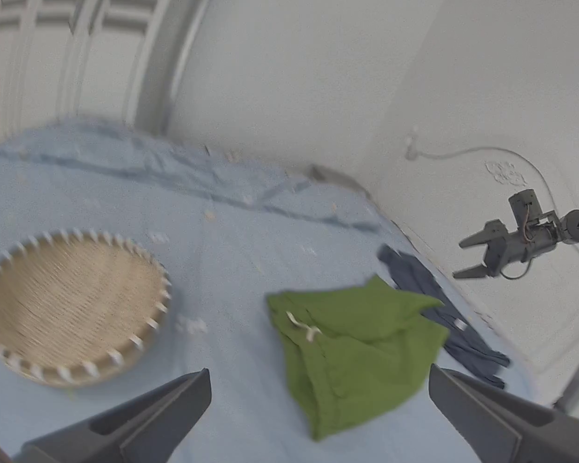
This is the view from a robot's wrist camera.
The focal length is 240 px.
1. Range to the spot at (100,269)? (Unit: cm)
About 37.0 cm
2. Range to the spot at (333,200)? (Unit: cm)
About 102.9 cm
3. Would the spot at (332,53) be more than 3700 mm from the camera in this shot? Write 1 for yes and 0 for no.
0
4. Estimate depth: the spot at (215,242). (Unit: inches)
About 22.9 in
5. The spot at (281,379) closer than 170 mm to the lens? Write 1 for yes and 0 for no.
0
